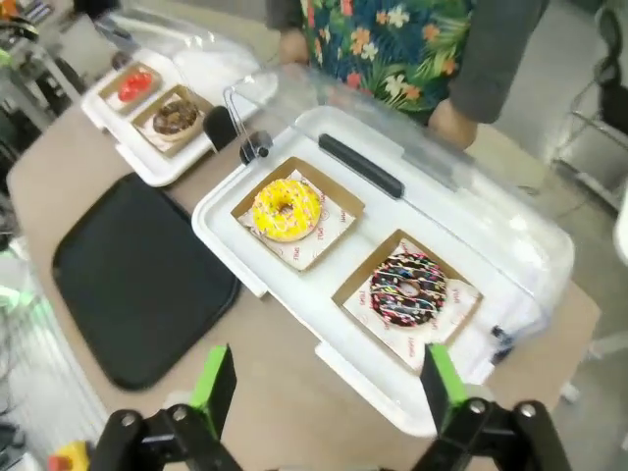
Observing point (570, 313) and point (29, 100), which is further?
point (29, 100)

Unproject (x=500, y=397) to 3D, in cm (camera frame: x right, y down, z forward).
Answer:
(23.1, 19.2, 36.7)

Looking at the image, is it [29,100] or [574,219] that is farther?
[29,100]

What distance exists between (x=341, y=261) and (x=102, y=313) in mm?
386

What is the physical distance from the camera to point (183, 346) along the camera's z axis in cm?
44.3

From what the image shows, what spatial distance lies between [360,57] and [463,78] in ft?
0.544

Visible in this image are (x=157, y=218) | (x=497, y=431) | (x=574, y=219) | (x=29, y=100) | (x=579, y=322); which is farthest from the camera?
(x=29, y=100)

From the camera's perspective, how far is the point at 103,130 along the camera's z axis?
0.661 m

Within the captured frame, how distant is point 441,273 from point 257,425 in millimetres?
294

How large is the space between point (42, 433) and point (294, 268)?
0.726 m

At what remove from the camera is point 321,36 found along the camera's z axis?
54.1cm

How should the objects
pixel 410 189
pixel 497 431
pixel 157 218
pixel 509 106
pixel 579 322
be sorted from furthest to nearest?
1. pixel 509 106
2. pixel 157 218
3. pixel 579 322
4. pixel 410 189
5. pixel 497 431

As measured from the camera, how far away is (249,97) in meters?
0.363

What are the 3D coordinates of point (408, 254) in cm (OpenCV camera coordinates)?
(11.9, 1.5, 43.7)

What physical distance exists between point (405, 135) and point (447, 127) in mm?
275

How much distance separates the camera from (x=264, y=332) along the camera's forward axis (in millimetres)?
446

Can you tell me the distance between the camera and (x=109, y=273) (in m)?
0.515

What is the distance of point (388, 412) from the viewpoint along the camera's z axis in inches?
14.35

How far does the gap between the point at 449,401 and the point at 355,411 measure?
33.4 cm

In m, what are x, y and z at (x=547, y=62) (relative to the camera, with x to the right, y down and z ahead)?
(1.500, -1.165, 1.713)

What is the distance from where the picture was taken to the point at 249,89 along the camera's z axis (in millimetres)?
372

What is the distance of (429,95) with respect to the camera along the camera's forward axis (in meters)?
0.539

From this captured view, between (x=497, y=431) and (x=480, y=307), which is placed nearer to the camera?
(x=497, y=431)
